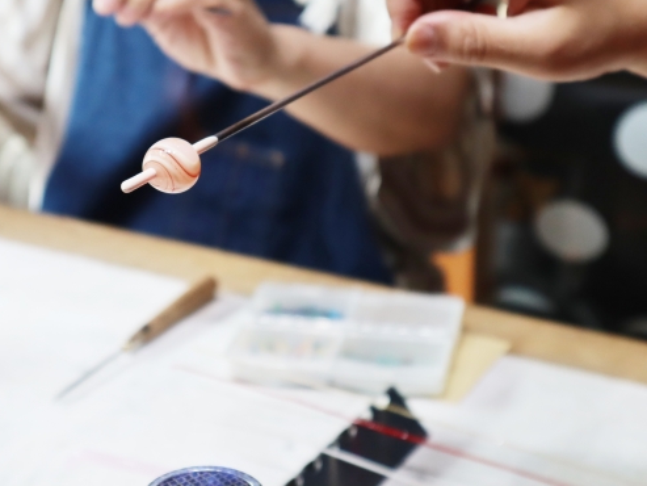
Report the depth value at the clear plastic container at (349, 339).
I'd estimate 902 mm.
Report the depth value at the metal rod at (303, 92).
I'd estimate 696 mm.
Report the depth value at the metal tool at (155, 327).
I'd estimate 921 mm.
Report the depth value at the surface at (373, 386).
I'd estimate 863 mm.
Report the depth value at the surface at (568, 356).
I'd estimate 909 mm.
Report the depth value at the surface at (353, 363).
I'd estimate 877 mm.
